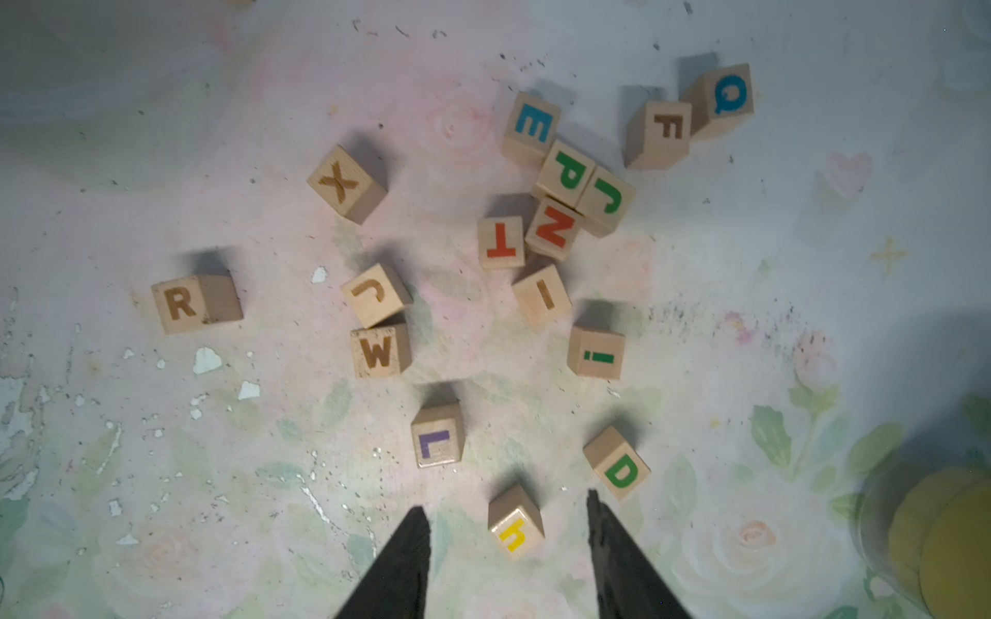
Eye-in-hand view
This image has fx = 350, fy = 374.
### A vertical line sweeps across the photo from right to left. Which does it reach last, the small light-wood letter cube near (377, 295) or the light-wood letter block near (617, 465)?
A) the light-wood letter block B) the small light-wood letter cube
B

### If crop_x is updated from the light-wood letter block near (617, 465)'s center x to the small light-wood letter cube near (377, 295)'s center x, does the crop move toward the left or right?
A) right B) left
B

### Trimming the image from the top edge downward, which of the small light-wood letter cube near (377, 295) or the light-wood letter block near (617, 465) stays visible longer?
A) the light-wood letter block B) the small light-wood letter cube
A

